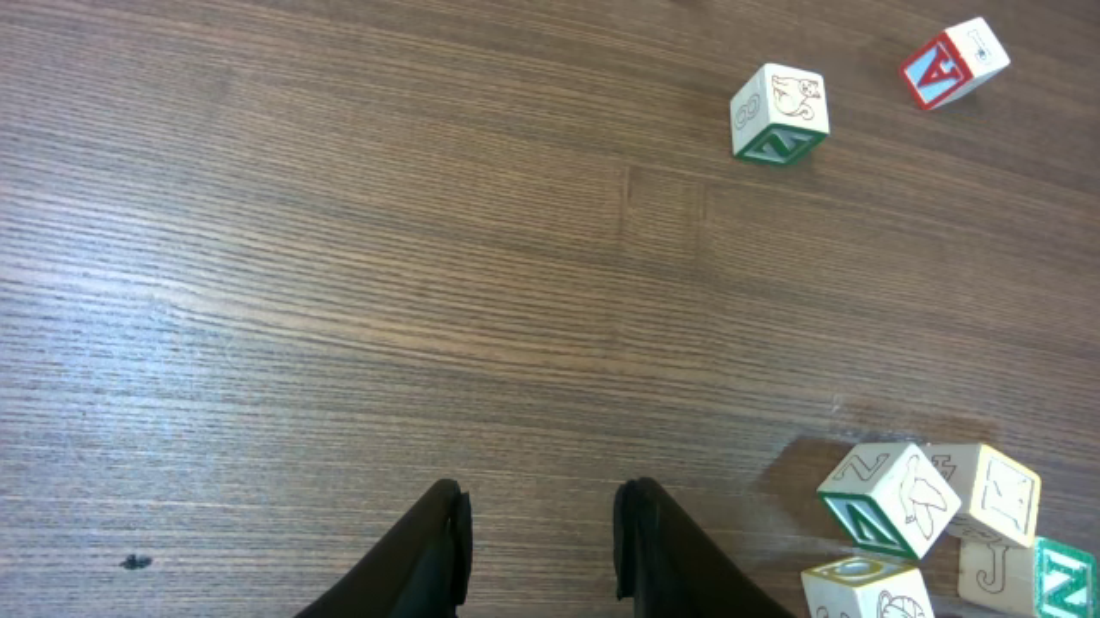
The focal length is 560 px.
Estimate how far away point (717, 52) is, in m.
0.28
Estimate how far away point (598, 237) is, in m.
0.23
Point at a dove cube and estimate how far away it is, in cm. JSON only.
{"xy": [891, 500], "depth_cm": 19.9}
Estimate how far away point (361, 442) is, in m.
0.19
